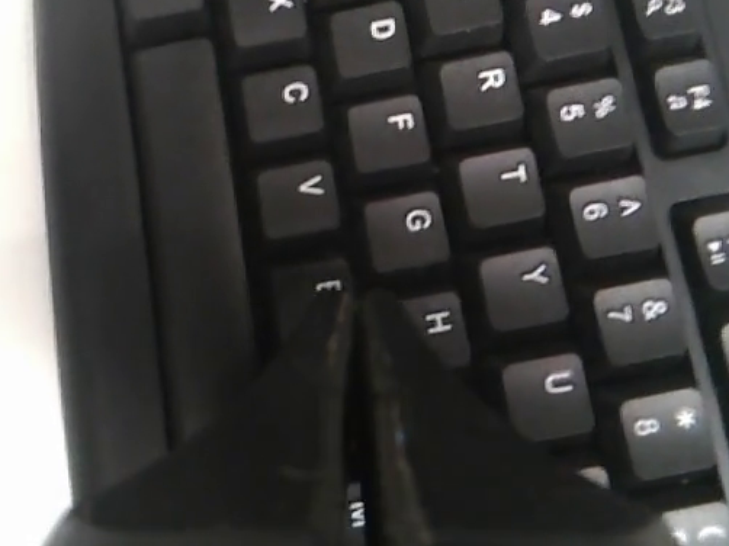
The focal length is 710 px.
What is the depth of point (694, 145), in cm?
13.7
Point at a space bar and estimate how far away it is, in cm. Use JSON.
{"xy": [192, 217], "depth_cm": 13.4}
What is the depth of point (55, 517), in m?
0.14
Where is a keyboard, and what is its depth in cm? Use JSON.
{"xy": [469, 86], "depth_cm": 13.7}
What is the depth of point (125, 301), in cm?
13.4
